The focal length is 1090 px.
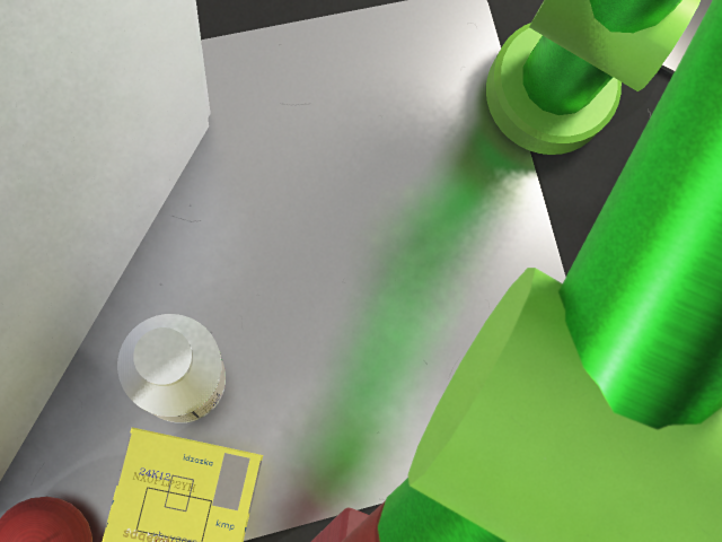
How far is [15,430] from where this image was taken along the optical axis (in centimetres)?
66.9

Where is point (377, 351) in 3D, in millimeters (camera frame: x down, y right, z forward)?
(55, 11, 739)

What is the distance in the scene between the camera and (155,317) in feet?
2.043

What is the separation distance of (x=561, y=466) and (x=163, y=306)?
0.498m

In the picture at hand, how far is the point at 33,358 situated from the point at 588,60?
36.2 centimetres

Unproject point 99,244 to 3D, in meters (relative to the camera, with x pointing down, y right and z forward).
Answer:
(-0.015, -0.150, 0.632)

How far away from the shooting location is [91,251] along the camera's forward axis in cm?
62.3

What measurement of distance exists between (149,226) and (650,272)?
20.61 inches

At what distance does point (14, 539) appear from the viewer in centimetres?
64.5

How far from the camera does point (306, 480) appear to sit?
719mm

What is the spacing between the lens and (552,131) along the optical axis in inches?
29.20

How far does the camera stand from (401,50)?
2.556 feet

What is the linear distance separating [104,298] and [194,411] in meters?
0.123

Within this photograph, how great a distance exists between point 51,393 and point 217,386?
0.140 m

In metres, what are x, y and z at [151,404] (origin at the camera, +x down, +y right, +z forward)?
(0.074, -0.116, 0.609)

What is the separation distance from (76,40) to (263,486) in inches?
14.63

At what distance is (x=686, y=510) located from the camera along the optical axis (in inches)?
10.48

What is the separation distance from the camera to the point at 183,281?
0.735 metres
